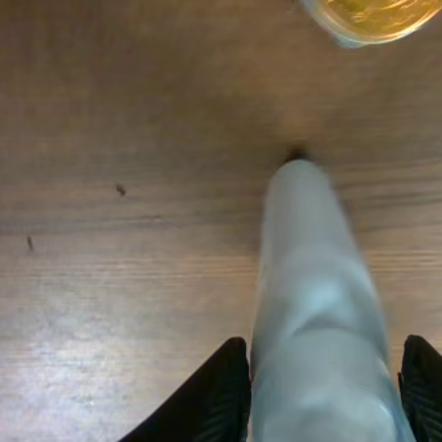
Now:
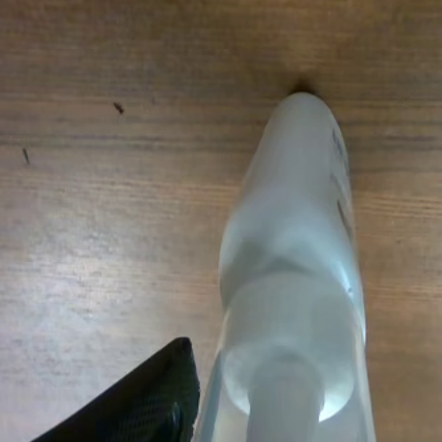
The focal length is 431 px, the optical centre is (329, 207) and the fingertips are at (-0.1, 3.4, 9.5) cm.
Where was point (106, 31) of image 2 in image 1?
[108, 120]
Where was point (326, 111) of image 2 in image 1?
[322, 176]
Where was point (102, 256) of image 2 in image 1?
[104, 338]
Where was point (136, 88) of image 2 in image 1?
[137, 170]
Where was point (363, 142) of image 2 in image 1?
[355, 203]
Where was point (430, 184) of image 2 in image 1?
[424, 237]
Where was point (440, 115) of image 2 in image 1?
[424, 172]
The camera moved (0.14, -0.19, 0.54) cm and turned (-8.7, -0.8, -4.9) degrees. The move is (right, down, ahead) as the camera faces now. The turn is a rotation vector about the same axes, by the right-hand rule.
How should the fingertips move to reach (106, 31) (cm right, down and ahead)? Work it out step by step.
Match in image 1: (108, 120)
Lens distortion: small
With the camera's turn undone = (108, 120) rotated by (8.7, 0.8, 4.9) degrees = (117, 31)
Parallax in x = 117 − 106 = 11 px
Pixels from centre = 117 − 329 = -212 px
Depth = (focal length × move right − pixels from centre × move ahead) / parallax = (431 × 0.14 − (-212) × 0.54) / 11 = (60.34 − (-114.48)) / 11 = 174.82 / 11 = 15.9 cm
Right of the camera ≈ -8.4 cm
Down from the camera ≈ -6.6 cm
Offset = (right, down, depth) − fingertips = (-8.4, -6.6, 15.9) − (-0.1, 3.4, 9.5) = (-8.3, -10.0, 6.4) cm
Between the fingers? no
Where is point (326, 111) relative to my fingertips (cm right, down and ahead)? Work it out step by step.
Match in image 1: (322, 176)
Lens distortion: small
With the camera's turn undone = (322, 176) rotated by (8.7, 0.8, 4.9) degrees = (334, 109)
Parallax in x = 334 − 326 = 8 px, too small to triangulate
Depth by eye ≈ 16.5 cm
Right of the camera = (x − centre x) × depth / focal length = (326 − 329) × 16.5 / 431 = -0.1 cm
Down from the camera = (y − centre y) × depth / focal length = (111 − 207) × 16.5 / 431 = -3.7 cm
Offset = (right, down, depth) − fingertips = (-0.1, -3.7, 16.5) − (-0.1, 3.4, 9.5) = (0.0, -7.1, 7.0) cm
Between the fingers? no
